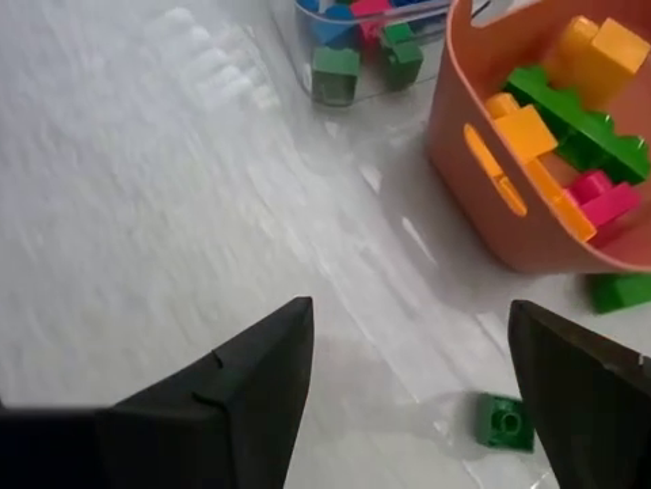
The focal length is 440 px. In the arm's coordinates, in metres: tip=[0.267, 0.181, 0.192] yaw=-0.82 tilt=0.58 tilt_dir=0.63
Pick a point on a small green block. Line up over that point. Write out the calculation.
Small green block: at (502, 421)
Where the gripper would land: (370, 335)
Offset right in the image ≈ 0.087 m
Offset up in the image ≈ -0.056 m
Image right, in the arm's axes = (cos(yaw), sin(yaw)) = (cos(-0.82), sin(-0.82)) = (0.682, -0.731)
Image up, in the arm's axes = (-sin(yaw), cos(yaw)) = (0.731, 0.682)
Move = offset right × image right + offset up × image up = 0.087 × (0.682, -0.731) + (-0.056) × (0.731, 0.682) = (0.018, -0.102) m
Target = tip + move = (0.267, 0.181) + (0.018, -0.102) = (0.285, 0.079) m
Distance to move = √(0.018² + (-0.102)²) = 0.104 m
Lined up before moving (within 0.02 m)? 0.104 ≥ 0.02, so no
